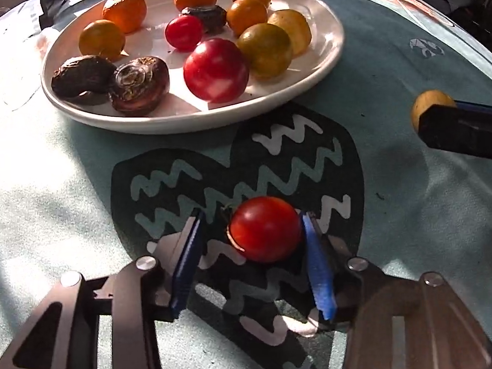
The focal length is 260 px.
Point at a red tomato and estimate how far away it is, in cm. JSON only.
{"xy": [216, 71], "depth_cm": 14.3}
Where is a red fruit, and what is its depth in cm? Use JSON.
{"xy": [185, 30], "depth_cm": 19.3}
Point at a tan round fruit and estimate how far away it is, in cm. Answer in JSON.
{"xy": [290, 19], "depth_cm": 18.1}
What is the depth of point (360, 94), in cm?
19.0
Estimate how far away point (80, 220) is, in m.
0.121
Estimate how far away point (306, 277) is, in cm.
11.2
